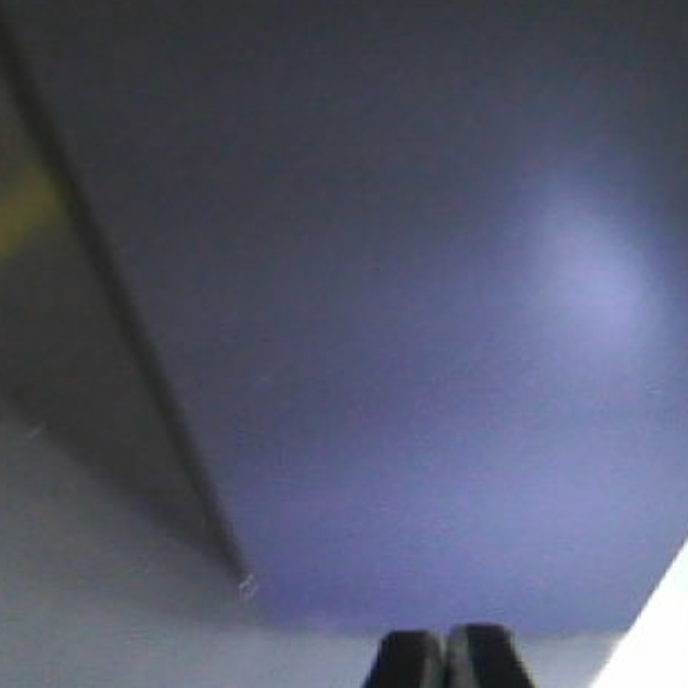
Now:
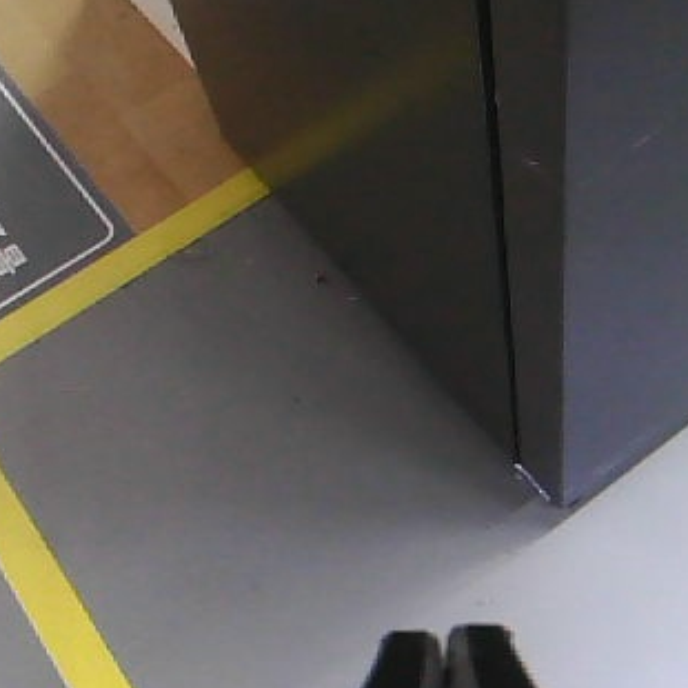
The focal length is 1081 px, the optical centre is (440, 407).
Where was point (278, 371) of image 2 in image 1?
out of view
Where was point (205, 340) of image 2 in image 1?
out of view
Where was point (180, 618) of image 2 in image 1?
out of view
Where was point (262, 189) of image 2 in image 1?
out of view
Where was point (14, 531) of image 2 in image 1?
out of view
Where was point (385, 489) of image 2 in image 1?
[104, 637]
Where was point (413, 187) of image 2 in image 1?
[59, 347]
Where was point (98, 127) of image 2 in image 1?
out of view
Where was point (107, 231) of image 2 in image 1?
out of view
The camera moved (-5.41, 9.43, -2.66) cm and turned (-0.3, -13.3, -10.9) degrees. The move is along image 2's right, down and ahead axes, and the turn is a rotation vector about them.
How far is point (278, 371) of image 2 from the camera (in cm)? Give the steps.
Match in image 1: out of view, so can't triangulate
Depth by eye ~ 125.1 cm
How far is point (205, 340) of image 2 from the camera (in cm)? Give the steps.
Match in image 1: out of view, so can't triangulate
Depth by eye ~ 127.8 cm
